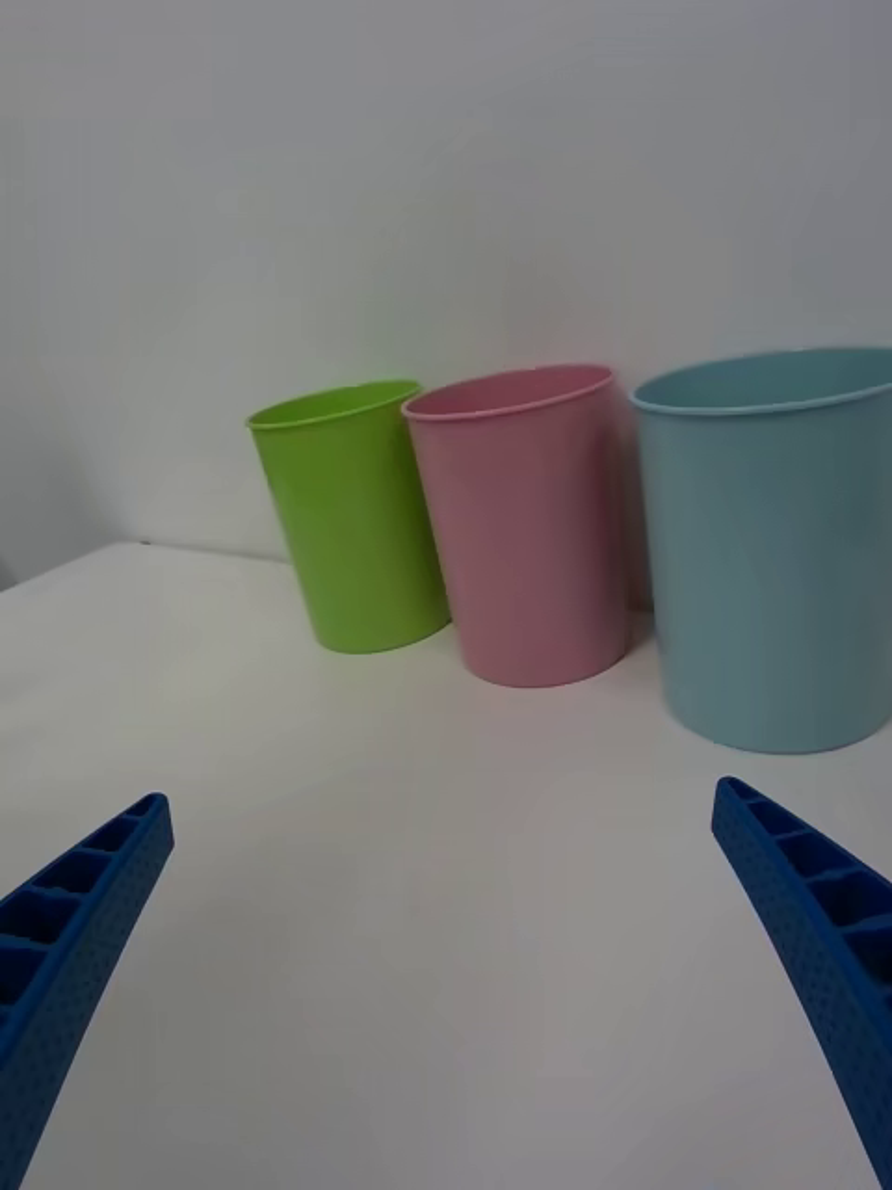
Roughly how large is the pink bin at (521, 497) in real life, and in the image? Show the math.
Actual size ≈ 26.5 cm
Edge pixels: (504, 374), (570, 682)
Size in pixels = √((570 − 504)² + (682 − 374)²) = 315 px
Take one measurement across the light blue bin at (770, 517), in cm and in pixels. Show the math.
Actual size ≈ 26.5 cm
Edge pixels: (761, 356), (761, 750)
Size in pixels = 750 − 356 = 394 px
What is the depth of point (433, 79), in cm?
56.3
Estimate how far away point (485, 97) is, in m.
0.547
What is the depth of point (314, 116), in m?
0.636
